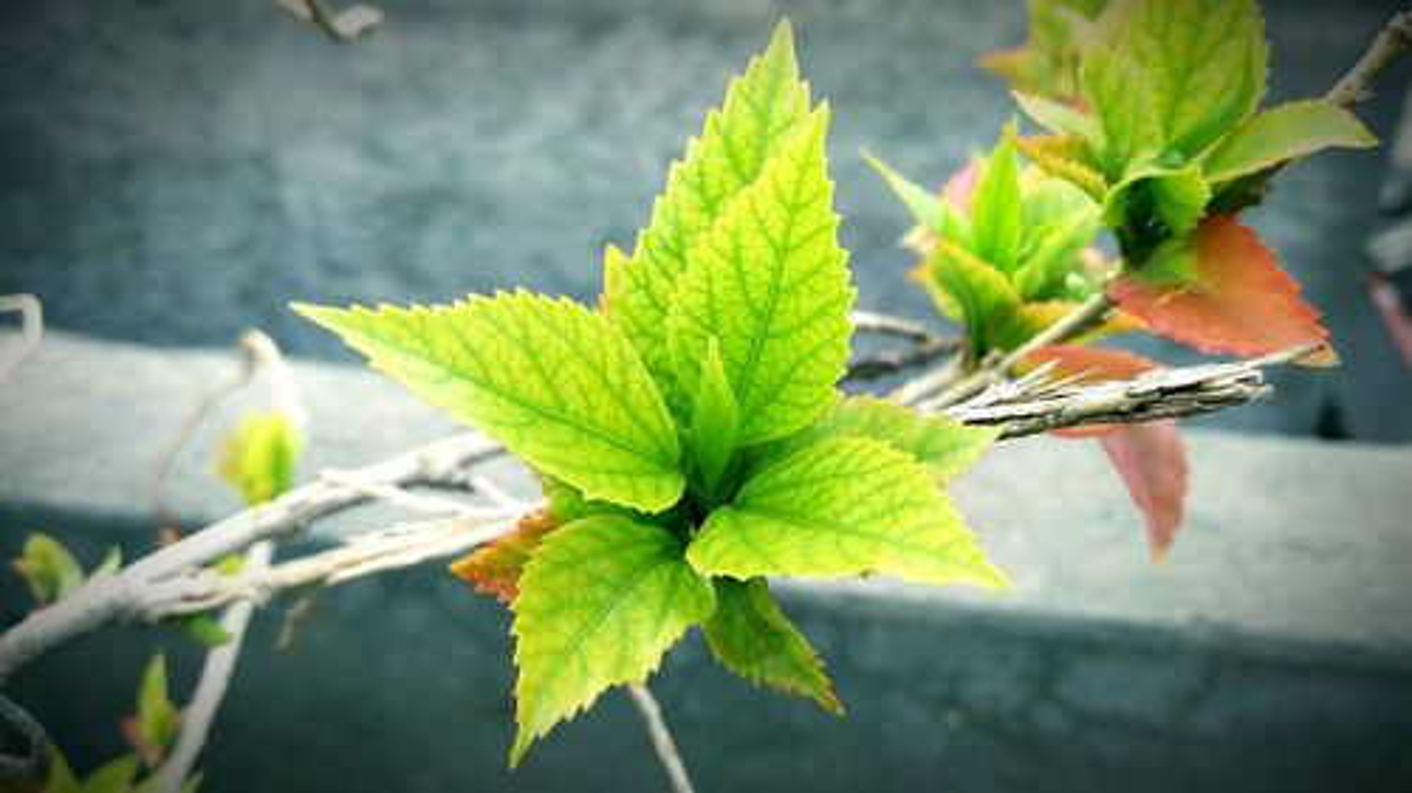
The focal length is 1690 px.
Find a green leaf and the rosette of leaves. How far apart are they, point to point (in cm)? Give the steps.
Green leaf: at (704, 201), depth: about 26.1 cm
Rosette of leaves: at (690, 421), depth: about 26.9 cm
Difference across the image: about 3.4 cm
Depth difference = 26.9 - 26.1 = 0.8 cm
Straight-line distance = sqrt(difference across the image^2 + depth difference^2) = sqrt(3.4^2 + 0.8^2) = 3.5 cm
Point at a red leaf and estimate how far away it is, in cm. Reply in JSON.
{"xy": [1224, 294], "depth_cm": 28.4}
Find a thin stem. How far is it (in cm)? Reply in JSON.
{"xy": [1122, 396], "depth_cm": 25.1}
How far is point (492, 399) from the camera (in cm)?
24.6
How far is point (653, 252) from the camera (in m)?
0.262
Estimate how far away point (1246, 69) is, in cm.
27.8
